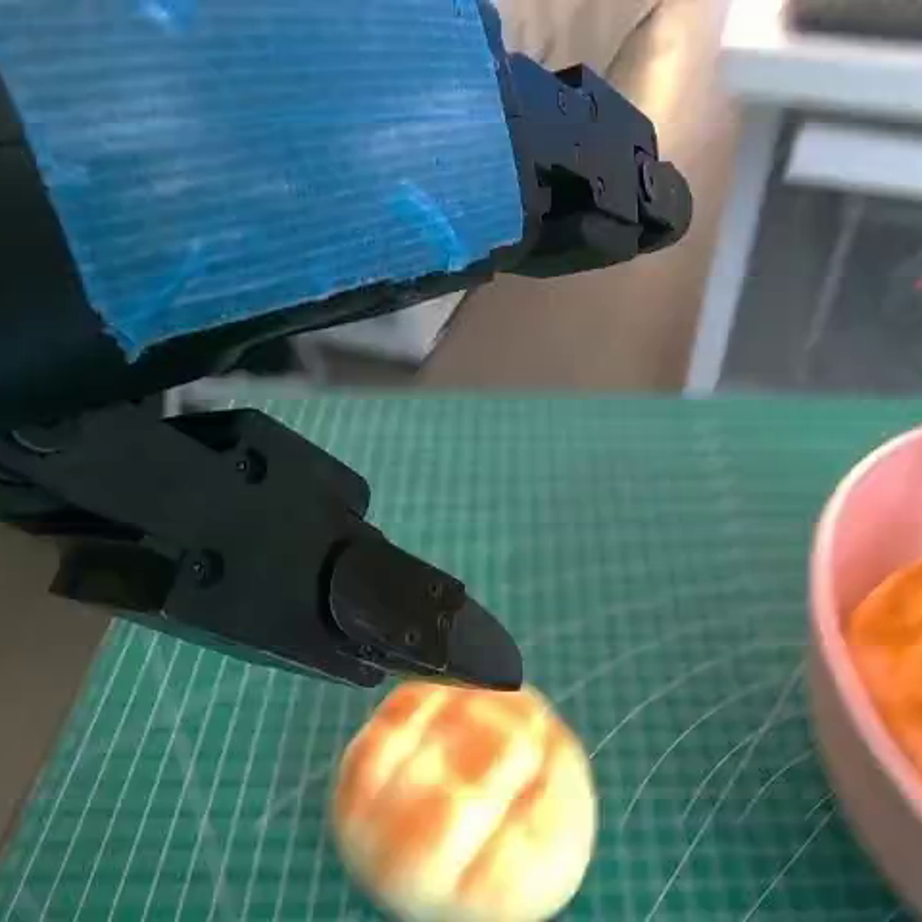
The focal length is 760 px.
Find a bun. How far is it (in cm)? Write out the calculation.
Location: (469, 809)
Edge pixels: (331, 801), (596, 801)
Size in the image = 596 − 331 = 265 px
Physical size ≈ 7.7 cm
Depth = focal length × physical size ÷ size in the image = 760 × 7.7 ÷ 265 = 22.1 cm
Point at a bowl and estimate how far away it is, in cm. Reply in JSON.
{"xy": [871, 730], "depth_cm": 16.8}
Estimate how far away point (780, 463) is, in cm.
38.6
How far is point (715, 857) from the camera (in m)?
0.242
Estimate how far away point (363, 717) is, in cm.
27.0
